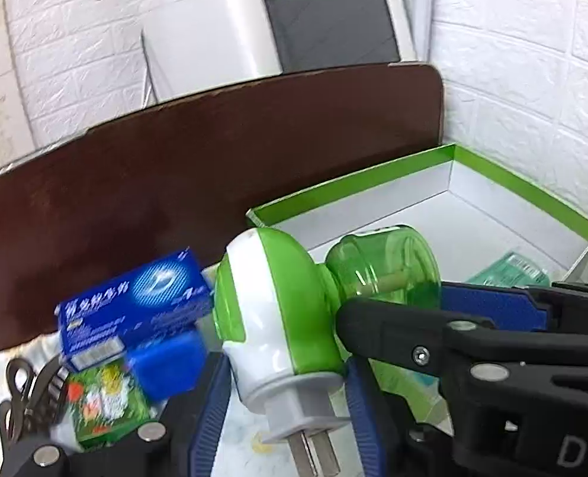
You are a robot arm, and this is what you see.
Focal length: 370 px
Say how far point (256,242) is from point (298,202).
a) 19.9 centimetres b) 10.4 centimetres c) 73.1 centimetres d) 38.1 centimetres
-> a
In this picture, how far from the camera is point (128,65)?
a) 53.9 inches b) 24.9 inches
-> b
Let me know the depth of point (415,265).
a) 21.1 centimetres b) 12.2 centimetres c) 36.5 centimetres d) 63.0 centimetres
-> b
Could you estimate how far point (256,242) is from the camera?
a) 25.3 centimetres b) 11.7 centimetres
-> b
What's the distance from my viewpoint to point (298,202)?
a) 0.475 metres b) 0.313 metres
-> b
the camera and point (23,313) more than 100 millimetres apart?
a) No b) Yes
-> b
